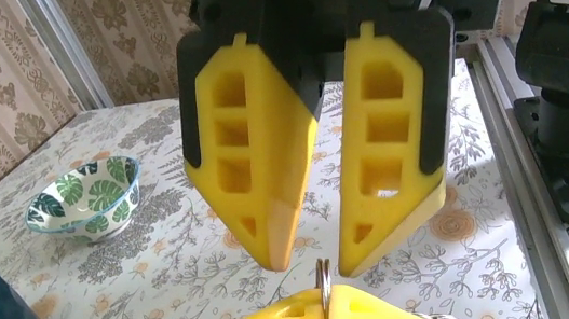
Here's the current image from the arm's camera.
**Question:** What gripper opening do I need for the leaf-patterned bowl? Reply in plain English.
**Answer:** I'd say 0.117 m.

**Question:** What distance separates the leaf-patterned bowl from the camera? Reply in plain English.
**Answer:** Roughly 0.497 m from the viewpoint.

